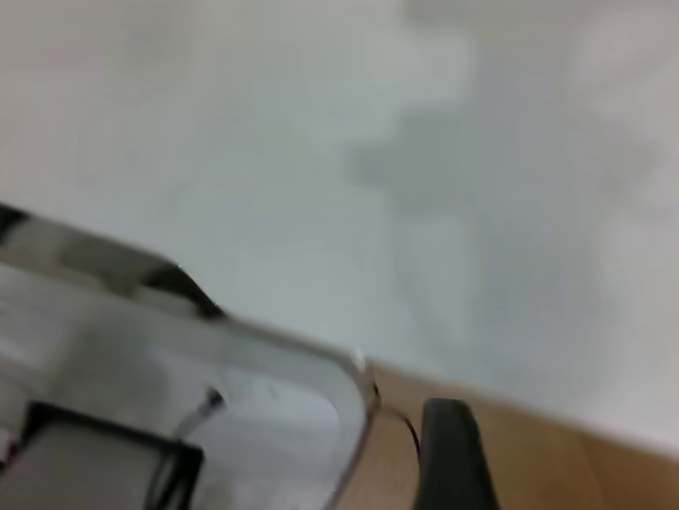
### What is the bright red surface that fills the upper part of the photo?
The surface filling the upper part is not red but whitish-grey.

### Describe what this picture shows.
A blurry close view shows a large pale surface with soft grey shadows, a grey rounded-cornered object with a black-edged item and a thin cable at the lower left, and a dark shape at the bottom edge.

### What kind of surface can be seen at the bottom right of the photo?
A plain brown surface, possibly wood, is visible there.

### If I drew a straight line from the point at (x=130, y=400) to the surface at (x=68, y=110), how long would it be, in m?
0.186 meters

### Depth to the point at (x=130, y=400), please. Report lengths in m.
0.458 meters

